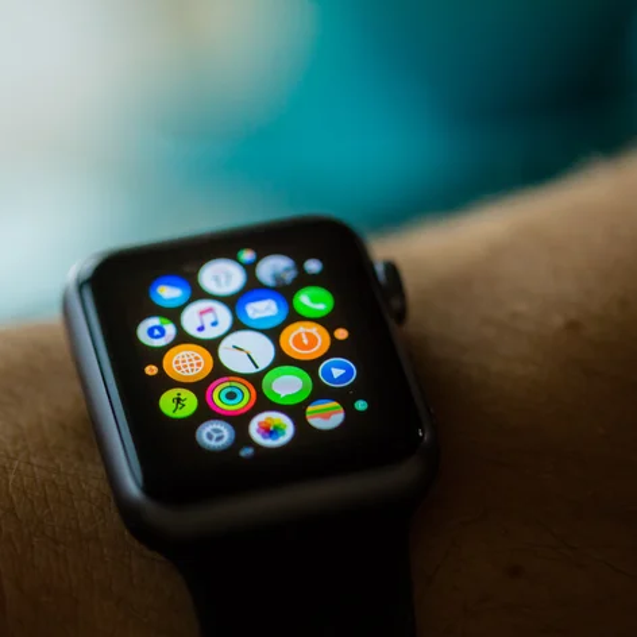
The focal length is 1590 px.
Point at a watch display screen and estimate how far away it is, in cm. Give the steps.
Position in the image: (251, 361)
Opposite edges: (89, 325), (410, 393)
Size in pixels = √((410 − 89)² + (393 − 325)²) = 328 px
Real size ≈ 3.9 cm
Distance from the camera = focal length × real size ÷ size in pixels = 1590 × 3.9 ÷ 328 = 18.9 cm
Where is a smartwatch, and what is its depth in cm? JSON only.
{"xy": [267, 468], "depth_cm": 17.6}
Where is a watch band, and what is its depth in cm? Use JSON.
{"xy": [311, 636], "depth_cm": 17.6}
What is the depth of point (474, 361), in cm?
20.7
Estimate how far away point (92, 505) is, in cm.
19.1
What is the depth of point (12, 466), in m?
0.195
